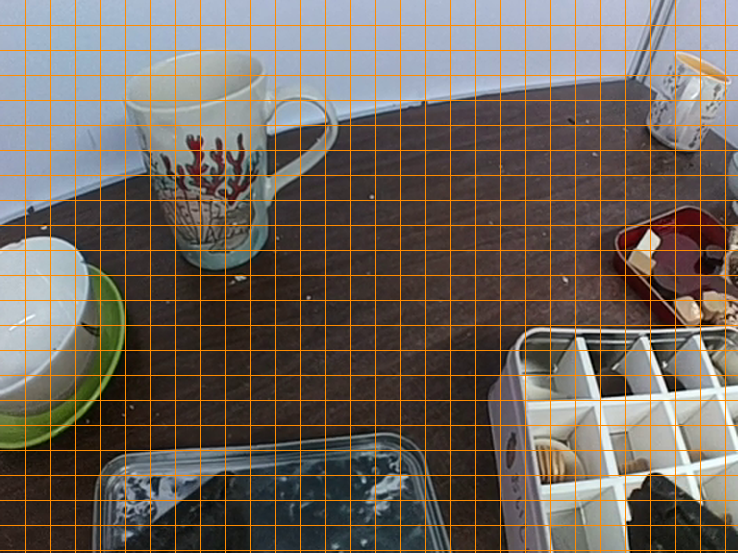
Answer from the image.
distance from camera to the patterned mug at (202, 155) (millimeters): 243
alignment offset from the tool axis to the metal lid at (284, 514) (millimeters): left: 81, then down: 120
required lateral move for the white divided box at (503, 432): right
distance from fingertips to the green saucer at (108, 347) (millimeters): 257
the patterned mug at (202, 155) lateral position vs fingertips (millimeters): left: 138
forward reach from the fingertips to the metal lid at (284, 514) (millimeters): 75
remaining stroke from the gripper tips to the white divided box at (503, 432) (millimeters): 124
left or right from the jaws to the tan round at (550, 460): right
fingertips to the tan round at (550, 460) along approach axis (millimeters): 99
